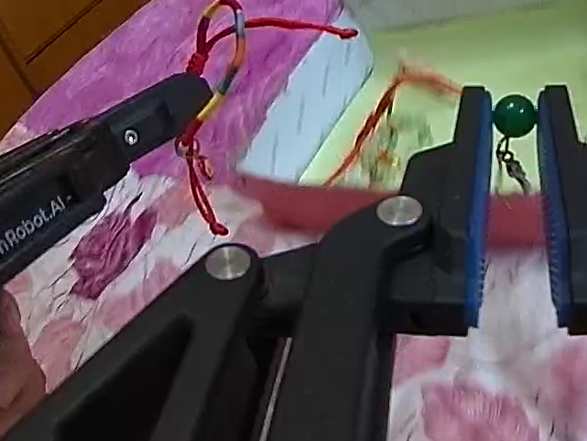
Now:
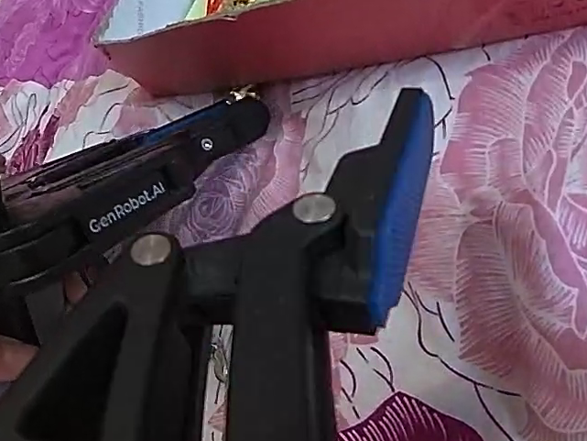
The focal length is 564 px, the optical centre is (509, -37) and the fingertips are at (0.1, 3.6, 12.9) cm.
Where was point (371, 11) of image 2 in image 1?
[536, 211]
